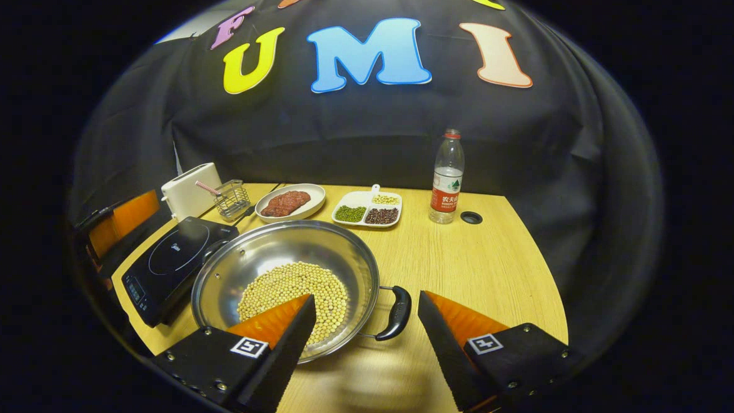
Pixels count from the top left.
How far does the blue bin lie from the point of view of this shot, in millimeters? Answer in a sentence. I don't see any blue bin in this image.
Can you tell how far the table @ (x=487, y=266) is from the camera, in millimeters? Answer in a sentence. The picture puts the table @ (x=487, y=266) at a depth of 292 millimetres.
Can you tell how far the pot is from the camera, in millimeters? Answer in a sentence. The pot lies at roughly 284 millimetres from the camera.
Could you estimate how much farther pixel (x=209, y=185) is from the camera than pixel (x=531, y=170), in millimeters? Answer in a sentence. Along the viewing axis, pixel (x=209, y=185) lies beyond pixel (x=531, y=170) by 100 millimetres.
